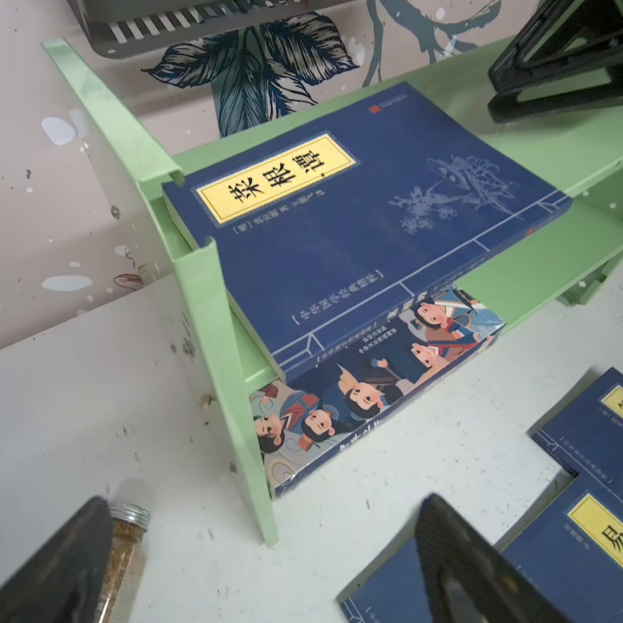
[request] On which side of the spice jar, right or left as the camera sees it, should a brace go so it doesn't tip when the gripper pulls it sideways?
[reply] Right
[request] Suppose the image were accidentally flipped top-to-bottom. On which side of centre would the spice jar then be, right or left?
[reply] Left
